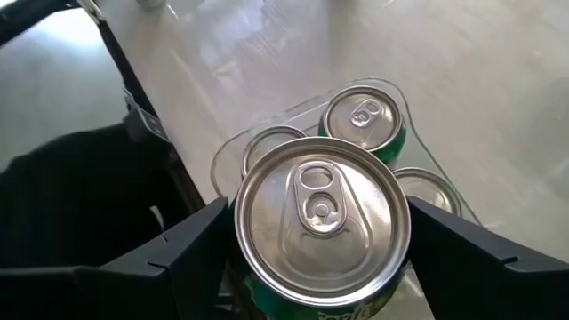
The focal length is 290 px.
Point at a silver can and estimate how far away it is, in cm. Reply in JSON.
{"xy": [323, 220], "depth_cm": 8.8}
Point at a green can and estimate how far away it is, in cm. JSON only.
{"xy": [362, 120], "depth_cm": 20.9}
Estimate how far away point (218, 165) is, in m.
0.364
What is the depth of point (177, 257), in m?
0.065
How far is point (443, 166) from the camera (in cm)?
31.1
